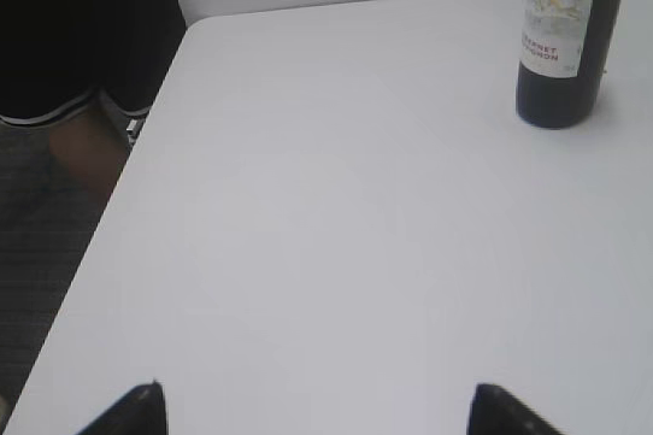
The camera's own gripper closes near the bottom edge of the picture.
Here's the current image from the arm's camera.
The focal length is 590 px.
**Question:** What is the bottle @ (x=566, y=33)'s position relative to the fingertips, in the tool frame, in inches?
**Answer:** The hand-frame displacement from the fingertips to the bottle @ (x=566, y=33) is 6.0 inches right, 3.2 inches up and 11.1 inches forward.

